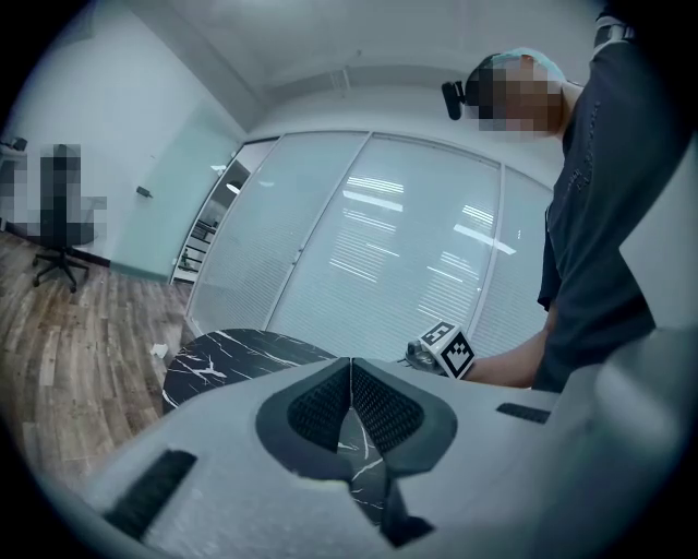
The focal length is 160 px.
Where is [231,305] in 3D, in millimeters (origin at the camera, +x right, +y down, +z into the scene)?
(-933, 217, 1140)

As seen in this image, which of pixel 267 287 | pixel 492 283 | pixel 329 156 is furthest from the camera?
pixel 329 156

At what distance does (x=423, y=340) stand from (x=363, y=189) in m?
1.072

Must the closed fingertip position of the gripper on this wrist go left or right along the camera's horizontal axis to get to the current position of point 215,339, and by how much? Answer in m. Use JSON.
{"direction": "left", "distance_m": 0.462}

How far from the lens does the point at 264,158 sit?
4.854 feet

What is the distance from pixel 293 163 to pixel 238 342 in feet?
5.027

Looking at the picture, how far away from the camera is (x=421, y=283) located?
2.767 feet

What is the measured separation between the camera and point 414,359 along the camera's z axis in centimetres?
24.6

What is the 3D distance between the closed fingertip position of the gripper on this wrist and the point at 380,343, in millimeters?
795

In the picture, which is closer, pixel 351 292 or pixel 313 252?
pixel 351 292

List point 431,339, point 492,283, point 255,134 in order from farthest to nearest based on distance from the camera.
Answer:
point 255,134 → point 492,283 → point 431,339

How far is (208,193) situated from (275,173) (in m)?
1.353

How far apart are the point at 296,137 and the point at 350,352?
2117mm

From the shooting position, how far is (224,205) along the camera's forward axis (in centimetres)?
215.6

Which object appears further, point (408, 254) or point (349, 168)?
point (349, 168)

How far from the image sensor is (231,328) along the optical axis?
3.600 feet

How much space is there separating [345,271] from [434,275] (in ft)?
1.652

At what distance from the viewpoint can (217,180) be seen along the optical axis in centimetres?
178.3

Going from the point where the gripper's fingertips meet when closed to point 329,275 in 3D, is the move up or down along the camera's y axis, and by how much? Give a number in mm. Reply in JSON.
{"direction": "up", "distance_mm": 67}

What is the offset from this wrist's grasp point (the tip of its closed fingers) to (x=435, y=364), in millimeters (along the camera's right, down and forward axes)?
(120, 74, 101)

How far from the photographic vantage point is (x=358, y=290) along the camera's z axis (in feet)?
3.018

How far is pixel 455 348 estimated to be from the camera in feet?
0.668

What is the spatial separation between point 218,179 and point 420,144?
2.575 m

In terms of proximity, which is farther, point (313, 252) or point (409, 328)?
point (313, 252)

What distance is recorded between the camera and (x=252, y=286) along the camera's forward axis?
3.656 ft

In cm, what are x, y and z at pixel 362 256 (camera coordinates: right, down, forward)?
(7.9, -12.8, 95.6)

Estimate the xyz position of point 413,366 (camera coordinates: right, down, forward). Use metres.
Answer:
(0.105, 0.143, 0.238)
